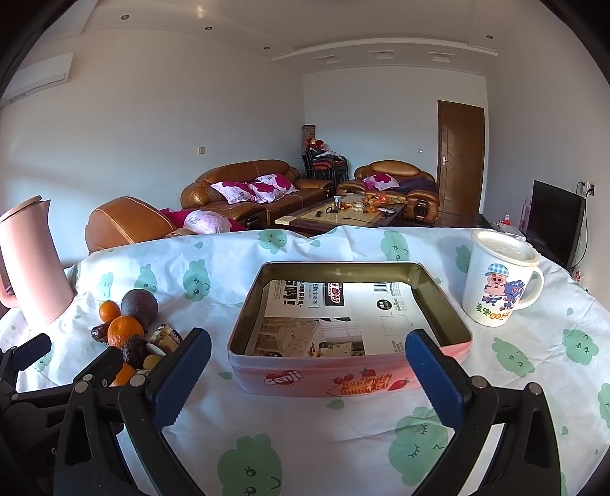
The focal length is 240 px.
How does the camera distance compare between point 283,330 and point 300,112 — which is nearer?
point 283,330

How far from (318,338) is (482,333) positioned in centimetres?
19.6

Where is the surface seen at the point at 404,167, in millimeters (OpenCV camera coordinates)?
(1627, -1609, 3472)

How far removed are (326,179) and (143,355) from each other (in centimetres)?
410.1

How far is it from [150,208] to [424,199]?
125.40 inches

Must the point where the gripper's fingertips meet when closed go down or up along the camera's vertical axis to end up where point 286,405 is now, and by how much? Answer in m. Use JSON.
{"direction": "down", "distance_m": 0.078}

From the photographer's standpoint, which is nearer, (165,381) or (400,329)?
(165,381)

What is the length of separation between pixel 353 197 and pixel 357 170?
183.6cm

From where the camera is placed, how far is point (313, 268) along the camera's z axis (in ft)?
0.94

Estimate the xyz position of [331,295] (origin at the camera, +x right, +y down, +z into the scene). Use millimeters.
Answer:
(30, 40, 291)

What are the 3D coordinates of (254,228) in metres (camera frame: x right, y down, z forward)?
(-0.513, -0.332, 2.223)

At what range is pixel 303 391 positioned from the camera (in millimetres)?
165

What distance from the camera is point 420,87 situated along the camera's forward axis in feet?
9.72

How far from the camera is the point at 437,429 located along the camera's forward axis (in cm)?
12.3

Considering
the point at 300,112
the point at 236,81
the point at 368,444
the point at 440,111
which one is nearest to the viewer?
the point at 368,444

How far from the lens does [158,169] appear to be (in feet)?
6.62

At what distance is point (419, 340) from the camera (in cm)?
8.9

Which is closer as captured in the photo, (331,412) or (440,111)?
(331,412)

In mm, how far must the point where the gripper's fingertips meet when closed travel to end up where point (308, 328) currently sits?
120

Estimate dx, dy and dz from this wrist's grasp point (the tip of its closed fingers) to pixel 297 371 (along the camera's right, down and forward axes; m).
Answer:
(-0.008, 0.041, 0.026)

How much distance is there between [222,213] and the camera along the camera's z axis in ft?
6.56

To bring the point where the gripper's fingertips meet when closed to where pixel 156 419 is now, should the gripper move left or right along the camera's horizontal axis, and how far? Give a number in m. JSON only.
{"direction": "left", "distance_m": 0.048}

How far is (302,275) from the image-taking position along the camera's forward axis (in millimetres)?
294

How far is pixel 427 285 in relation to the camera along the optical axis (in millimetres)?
253

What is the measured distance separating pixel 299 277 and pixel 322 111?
4.75m

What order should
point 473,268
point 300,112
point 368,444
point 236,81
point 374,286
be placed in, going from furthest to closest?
point 300,112
point 236,81
point 374,286
point 473,268
point 368,444

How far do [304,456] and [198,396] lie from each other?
102 millimetres
